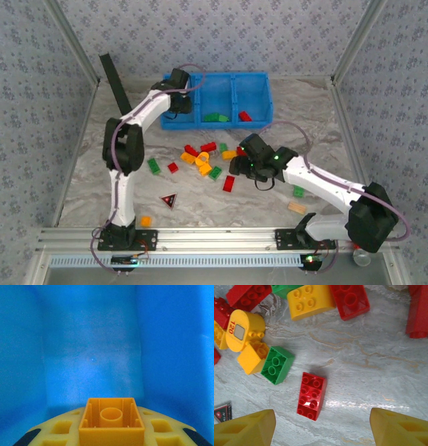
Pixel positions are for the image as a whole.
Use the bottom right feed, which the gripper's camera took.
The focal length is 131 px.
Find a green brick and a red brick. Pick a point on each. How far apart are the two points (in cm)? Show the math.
Green brick: at (277, 364), depth ≈ 18.5 cm
Red brick: at (311, 395), depth ≈ 17.5 cm
Gap in the image plane ≈ 6.5 cm
Depth gap = 18.5 - 17.5 = 1.0 cm
Straight-line distance = √(gap in the image plane² + depth gap²) = √(6.5² + 1.0²) = 6.6 cm
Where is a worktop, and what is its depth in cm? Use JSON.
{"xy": [374, 369], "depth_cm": 16.0}
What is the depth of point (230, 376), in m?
0.258
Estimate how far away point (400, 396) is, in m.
0.155
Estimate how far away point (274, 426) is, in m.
0.094
